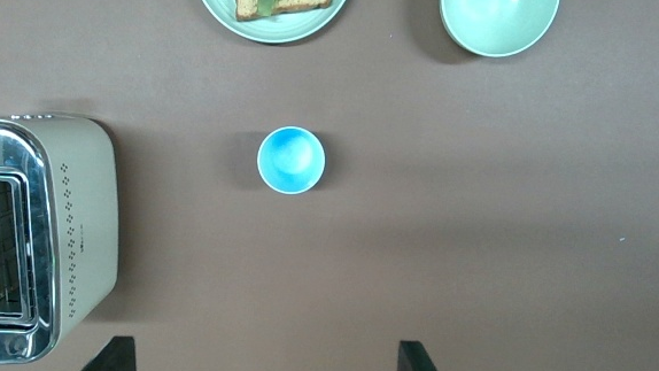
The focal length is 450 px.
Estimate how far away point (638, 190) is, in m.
0.598
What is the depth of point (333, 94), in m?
0.575
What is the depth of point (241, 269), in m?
0.619
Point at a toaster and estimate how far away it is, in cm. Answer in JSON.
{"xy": [30, 179], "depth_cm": 41.4}
